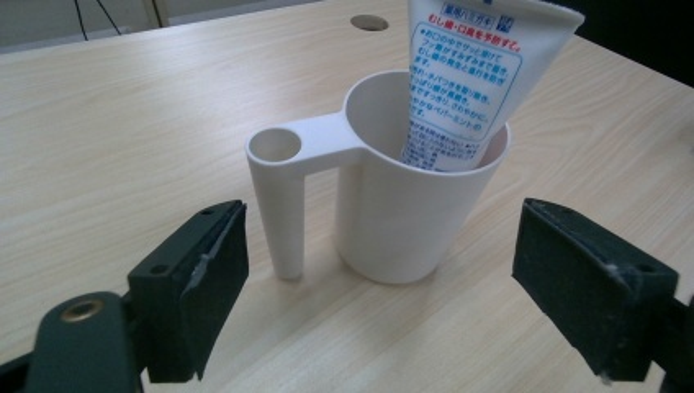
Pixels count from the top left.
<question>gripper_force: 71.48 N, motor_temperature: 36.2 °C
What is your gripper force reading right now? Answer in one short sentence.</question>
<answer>My gripper force reading is 71.48 N.</answer>
<question>Figure out whether pixel (64, 159) or the toothpaste tube at (467, 74) is nearer the camera. Answer in a sentence.</question>
<answer>The nearer to the camera, of the toothpaste tube at (467, 74) and pixel (64, 159), is the toothpaste tube at (467, 74).</answer>
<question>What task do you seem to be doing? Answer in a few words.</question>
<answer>Reaching to grasp an object.</answer>
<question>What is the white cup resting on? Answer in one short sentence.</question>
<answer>The white cup is resting on a light wood-grain table.</answer>
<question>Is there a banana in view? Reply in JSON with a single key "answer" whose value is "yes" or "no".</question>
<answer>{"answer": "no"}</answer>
